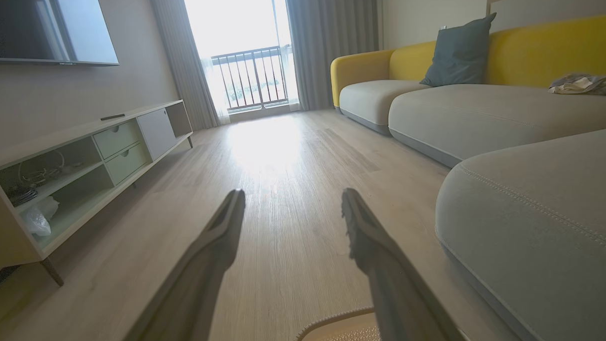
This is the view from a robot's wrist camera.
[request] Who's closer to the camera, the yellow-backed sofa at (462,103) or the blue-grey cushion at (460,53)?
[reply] The yellow-backed sofa
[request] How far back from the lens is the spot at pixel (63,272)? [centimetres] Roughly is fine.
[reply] Around 98 cm
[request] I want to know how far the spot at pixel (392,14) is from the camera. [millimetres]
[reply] Around 3036 mm
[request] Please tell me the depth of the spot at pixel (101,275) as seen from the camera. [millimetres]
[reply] Around 934 mm
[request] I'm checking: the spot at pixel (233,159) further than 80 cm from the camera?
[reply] Yes
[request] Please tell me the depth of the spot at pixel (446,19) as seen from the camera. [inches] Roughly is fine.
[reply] Around 86 in
